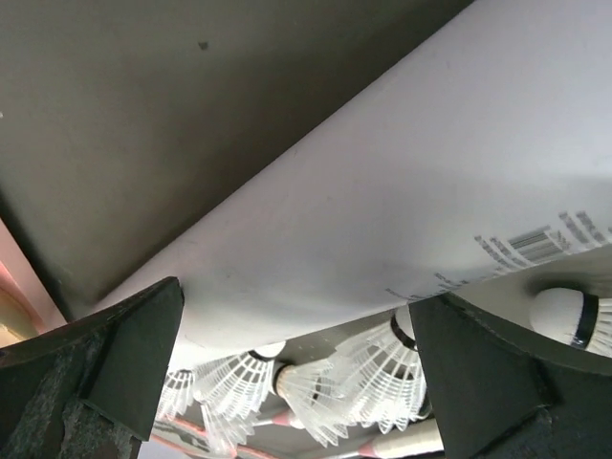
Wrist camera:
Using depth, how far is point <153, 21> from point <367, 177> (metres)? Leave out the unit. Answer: 0.099
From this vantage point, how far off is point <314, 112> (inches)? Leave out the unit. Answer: 5.5
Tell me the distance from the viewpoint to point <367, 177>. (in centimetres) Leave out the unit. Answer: 9.1
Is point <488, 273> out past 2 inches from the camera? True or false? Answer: True
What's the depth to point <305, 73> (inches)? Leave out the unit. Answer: 5.1
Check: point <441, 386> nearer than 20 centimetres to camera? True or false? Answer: True
